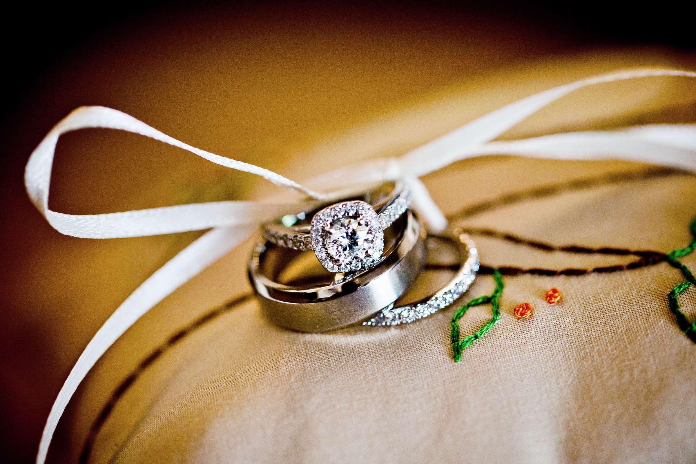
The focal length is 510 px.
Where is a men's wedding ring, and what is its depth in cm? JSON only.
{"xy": [339, 288], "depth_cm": 6.1}
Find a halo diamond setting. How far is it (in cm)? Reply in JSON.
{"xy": [347, 236], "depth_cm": 6.1}
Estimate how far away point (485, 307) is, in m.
0.063
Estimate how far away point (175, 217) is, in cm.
6.6
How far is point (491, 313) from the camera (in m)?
0.062
